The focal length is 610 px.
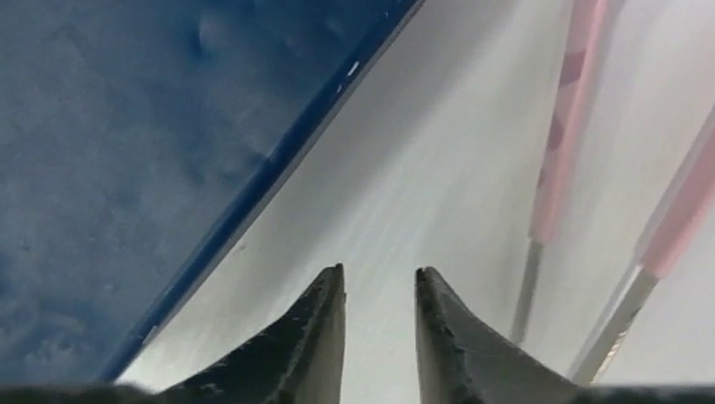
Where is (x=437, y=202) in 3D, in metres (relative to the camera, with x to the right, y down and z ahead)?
(0.027, 0.000, 0.205)

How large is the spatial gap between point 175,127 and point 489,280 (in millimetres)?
118

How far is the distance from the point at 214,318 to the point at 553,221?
0.12m

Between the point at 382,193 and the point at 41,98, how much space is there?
0.346ft

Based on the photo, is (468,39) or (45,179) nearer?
(45,179)

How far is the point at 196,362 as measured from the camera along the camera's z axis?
21.3 cm

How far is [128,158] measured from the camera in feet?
0.47

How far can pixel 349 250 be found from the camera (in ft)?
0.68

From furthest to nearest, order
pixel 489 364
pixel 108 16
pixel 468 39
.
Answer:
pixel 468 39 > pixel 108 16 > pixel 489 364

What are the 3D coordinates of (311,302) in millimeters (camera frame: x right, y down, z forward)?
(-9, 20, 117)

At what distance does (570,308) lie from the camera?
0.21m

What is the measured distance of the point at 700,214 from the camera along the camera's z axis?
185 millimetres

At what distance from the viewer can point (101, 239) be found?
14.6 centimetres

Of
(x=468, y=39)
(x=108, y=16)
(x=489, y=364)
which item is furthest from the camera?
(x=468, y=39)

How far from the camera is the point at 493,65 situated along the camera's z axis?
20.0 centimetres

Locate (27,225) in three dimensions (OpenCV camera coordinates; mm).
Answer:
(-78, 6, 145)

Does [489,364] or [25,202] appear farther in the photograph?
[25,202]

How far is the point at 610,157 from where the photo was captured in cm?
20.2

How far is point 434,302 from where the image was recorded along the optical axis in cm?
11.5

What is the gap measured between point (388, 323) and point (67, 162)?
11.5 centimetres

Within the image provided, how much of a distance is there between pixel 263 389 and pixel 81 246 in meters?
0.09

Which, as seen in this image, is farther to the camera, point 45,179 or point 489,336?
point 45,179

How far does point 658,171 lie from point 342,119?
109 millimetres
